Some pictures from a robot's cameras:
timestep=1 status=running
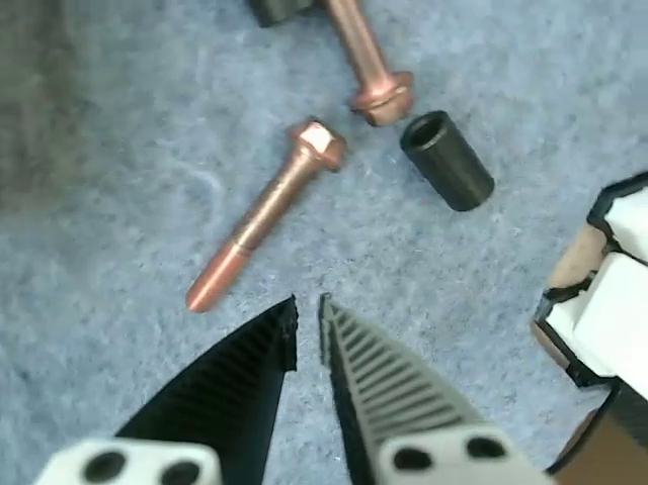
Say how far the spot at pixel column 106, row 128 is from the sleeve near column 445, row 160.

0.101 m

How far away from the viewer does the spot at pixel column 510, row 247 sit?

0.193 m

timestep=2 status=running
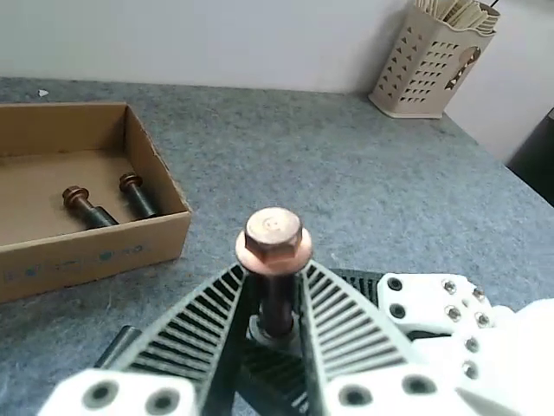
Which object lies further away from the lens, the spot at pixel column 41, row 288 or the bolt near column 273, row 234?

the spot at pixel column 41, row 288

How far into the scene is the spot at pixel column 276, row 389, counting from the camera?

0.121 m

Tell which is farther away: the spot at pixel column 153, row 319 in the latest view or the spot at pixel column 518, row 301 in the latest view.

the spot at pixel column 518, row 301 in the latest view

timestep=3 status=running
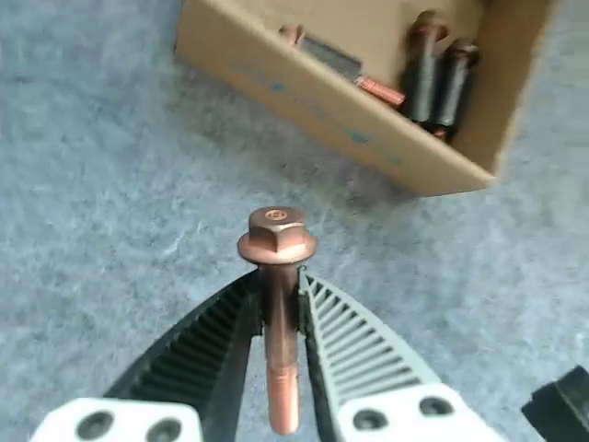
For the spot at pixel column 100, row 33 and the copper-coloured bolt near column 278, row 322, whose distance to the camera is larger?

the spot at pixel column 100, row 33

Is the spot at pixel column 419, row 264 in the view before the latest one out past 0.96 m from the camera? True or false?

false

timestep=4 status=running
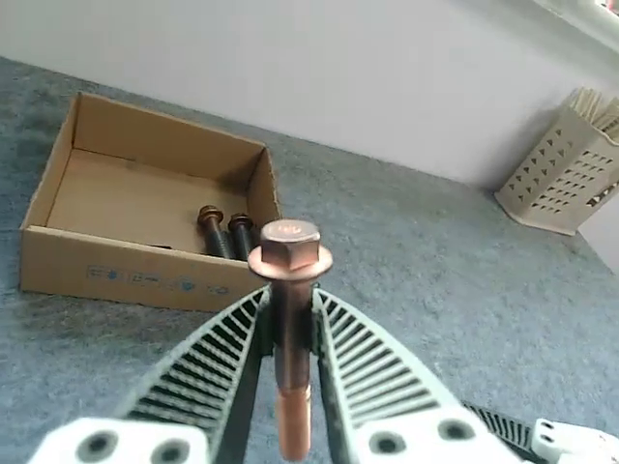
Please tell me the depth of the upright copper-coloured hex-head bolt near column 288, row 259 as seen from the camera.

0.096 m

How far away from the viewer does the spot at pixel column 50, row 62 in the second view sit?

0.426 m

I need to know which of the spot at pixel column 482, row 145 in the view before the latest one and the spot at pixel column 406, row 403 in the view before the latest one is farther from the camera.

the spot at pixel column 482, row 145 in the view before the latest one

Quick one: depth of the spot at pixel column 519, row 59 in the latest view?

0.518 m

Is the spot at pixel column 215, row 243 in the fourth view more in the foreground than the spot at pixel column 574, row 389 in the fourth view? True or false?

true

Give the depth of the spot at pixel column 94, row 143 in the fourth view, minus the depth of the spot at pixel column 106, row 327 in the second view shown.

0.091 m

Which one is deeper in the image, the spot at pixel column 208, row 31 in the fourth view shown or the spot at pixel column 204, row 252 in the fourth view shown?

the spot at pixel column 208, row 31 in the fourth view shown

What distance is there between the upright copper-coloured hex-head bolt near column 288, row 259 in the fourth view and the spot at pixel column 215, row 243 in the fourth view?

0.243 m

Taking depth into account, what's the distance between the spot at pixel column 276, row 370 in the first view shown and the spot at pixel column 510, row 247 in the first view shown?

0.127 m

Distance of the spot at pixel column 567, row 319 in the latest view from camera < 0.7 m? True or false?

true

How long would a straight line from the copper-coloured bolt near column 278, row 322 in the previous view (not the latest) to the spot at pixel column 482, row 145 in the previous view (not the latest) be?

0.153 m

